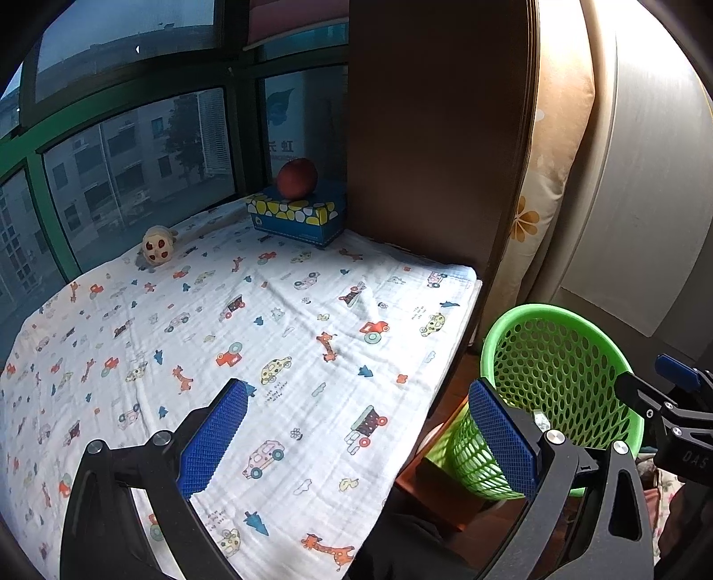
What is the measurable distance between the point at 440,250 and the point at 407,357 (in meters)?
0.239

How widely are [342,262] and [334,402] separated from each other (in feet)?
0.912

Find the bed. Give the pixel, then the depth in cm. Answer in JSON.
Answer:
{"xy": [276, 357], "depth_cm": 34.5}

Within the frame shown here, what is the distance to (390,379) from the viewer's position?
0.311m

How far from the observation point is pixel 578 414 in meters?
0.314

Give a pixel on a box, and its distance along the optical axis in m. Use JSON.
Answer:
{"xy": [294, 219], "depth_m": 0.520}

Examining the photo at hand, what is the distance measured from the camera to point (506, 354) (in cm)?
36.5

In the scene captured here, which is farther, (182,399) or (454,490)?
(454,490)

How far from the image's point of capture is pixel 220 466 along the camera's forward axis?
23.0cm

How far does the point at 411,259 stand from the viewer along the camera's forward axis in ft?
1.622

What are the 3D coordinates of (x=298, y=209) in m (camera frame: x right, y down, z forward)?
(-0.110, -0.181, 0.500)

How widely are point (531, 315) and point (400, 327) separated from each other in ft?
0.621

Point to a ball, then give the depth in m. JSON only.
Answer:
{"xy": [297, 177], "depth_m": 0.493}

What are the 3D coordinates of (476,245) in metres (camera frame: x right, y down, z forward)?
(0.207, -0.101, 0.434)

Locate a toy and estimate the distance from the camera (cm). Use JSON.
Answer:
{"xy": [157, 246], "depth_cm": 48.8}

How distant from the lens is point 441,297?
1.360 feet

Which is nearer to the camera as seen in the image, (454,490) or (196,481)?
(196,481)

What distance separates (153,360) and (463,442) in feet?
1.572

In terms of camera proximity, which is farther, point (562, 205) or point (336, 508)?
point (562, 205)

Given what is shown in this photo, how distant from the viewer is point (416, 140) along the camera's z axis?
38.1cm

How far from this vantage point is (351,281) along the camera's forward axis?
45.5 centimetres
